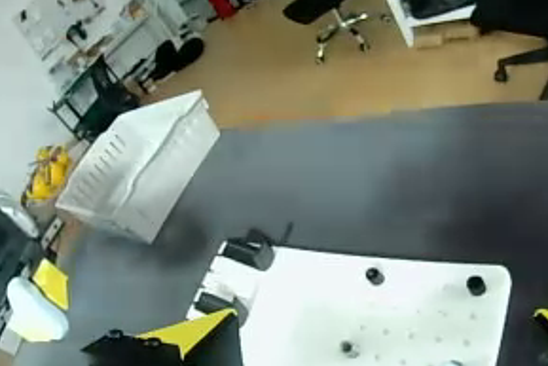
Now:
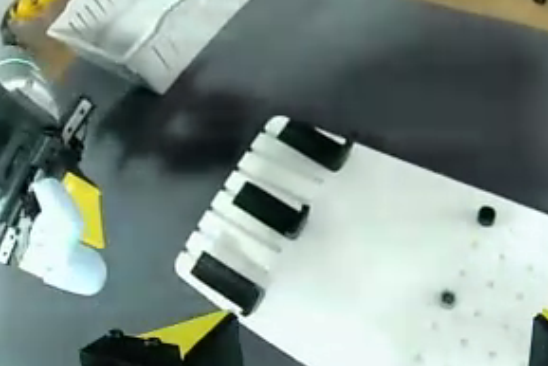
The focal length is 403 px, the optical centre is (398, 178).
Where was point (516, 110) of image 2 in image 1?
[402, 183]
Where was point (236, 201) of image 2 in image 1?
[194, 306]
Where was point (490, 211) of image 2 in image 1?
[375, 272]
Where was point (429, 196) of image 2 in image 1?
[332, 272]
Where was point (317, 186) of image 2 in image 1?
[253, 286]
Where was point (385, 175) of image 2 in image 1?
[299, 264]
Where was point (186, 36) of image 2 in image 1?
[160, 191]
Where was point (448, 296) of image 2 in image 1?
[348, 347]
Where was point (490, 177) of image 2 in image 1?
[381, 244]
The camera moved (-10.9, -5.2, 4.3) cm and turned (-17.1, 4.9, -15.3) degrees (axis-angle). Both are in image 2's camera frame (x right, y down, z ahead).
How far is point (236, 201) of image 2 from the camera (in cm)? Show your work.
In image 1: (194, 306)
Lens distortion: too large to triangulate
Depth ≈ 27.3 cm
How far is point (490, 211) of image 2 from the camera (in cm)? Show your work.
In image 1: (375, 272)
Lens distortion: small
Without the rotation = (375, 272) rotated by (17.1, -4.9, 15.3) degrees = (333, 138)
Shift in x = 333 - 490 = -157 px
Pixels from centre = 333 - 398 = -65 px
Depth = (focal length × move right - pixels from centre × move ahead) / shift = (403 × (-10.9) - (-65) × 4.3) / (-157) = (-4392.7 - (-279.5)) / (-157) = -4113.2 / (-157) = 26.2 cm
